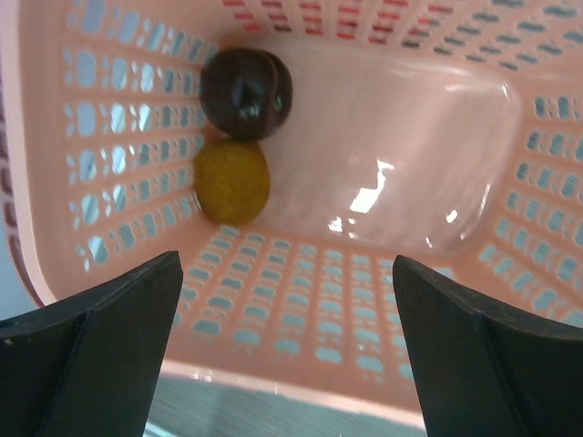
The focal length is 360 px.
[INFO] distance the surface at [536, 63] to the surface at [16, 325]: 0.28 meters
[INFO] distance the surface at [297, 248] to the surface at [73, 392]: 0.22 meters
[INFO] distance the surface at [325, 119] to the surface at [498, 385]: 0.24 meters
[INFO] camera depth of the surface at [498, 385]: 0.07 meters
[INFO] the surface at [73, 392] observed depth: 0.08 meters
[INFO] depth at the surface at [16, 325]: 0.07 meters
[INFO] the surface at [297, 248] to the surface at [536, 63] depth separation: 0.07 meters
